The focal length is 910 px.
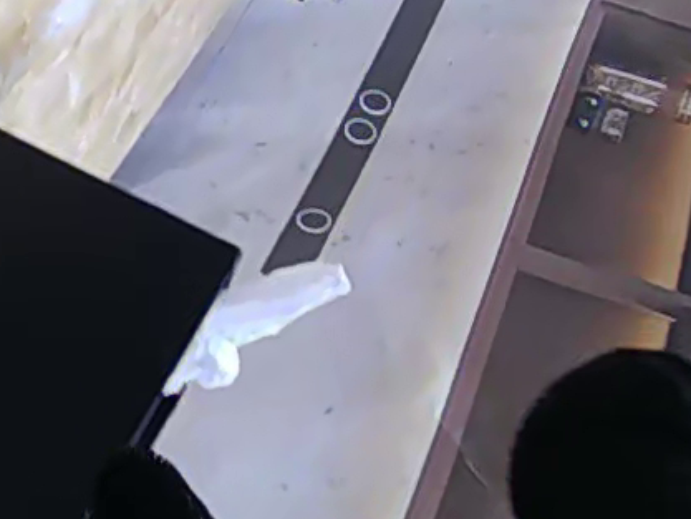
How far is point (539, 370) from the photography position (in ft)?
2.506

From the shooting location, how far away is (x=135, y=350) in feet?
1.018

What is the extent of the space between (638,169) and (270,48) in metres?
0.344

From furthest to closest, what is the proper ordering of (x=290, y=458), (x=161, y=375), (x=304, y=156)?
1. (x=304, y=156)
2. (x=290, y=458)
3. (x=161, y=375)

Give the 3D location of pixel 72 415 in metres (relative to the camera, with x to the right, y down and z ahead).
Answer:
(-0.089, 0.052, 0.291)

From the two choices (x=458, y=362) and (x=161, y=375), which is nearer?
(x=161, y=375)

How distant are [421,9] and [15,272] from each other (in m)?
0.768

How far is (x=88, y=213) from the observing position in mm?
333

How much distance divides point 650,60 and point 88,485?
84.4cm

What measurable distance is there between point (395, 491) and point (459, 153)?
339mm

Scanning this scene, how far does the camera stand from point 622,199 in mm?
885

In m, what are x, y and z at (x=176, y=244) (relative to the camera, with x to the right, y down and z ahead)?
(-0.062, -0.005, 0.337)

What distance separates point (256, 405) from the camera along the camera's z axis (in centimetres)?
70.3

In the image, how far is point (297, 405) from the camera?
710 mm

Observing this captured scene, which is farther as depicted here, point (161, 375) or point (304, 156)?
point (304, 156)

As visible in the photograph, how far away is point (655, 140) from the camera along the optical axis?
934 millimetres

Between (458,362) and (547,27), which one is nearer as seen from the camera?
(458,362)

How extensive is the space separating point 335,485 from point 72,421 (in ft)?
1.343

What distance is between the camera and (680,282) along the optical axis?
0.837 meters

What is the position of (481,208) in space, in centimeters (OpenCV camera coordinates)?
(10.7, -4.4, 85.4)

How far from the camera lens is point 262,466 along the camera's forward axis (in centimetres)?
67.5

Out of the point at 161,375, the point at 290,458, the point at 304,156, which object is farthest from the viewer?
the point at 304,156

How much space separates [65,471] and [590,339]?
0.571 meters
